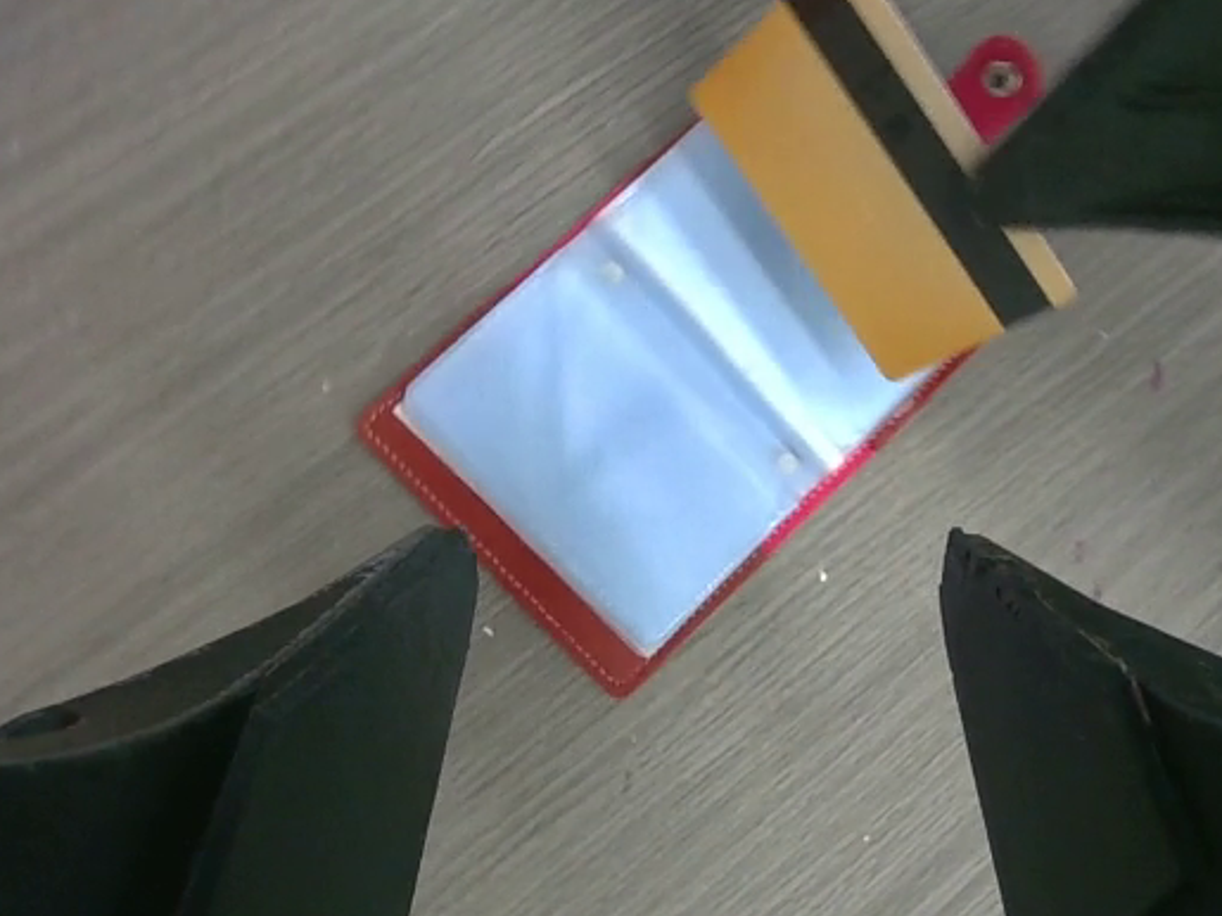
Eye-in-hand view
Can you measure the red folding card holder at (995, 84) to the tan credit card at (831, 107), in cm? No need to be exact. 8 centimetres
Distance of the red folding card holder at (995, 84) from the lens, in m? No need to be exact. 0.25 metres
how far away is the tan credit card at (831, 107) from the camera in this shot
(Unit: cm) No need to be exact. 20 centimetres
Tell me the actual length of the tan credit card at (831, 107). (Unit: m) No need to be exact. 0.08 metres
